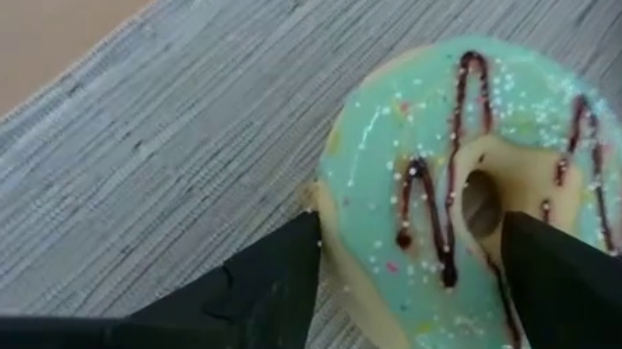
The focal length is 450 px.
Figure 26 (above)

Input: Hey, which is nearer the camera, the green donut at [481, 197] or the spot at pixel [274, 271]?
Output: spot at pixel [274, 271]
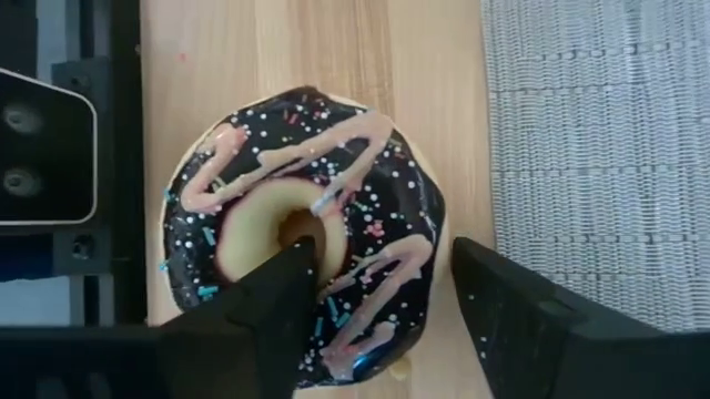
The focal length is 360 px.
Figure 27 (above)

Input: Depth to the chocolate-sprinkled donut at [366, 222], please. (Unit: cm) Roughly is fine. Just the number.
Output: 9
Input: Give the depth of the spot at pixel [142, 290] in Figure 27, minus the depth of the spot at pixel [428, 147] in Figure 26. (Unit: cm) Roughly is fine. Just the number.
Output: 4
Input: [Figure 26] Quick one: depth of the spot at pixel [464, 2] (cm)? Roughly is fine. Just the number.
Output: 13
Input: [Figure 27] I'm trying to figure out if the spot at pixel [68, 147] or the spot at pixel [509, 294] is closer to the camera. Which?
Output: spot at pixel [509, 294]
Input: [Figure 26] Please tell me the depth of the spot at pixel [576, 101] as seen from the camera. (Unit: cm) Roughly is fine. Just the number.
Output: 10
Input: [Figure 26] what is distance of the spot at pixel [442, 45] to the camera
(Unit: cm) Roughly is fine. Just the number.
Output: 10
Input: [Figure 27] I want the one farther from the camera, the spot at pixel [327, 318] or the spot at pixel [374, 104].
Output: spot at pixel [374, 104]
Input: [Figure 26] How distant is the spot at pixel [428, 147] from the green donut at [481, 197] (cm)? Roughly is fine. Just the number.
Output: 3
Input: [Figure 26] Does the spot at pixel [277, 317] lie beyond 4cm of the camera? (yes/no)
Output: Yes.
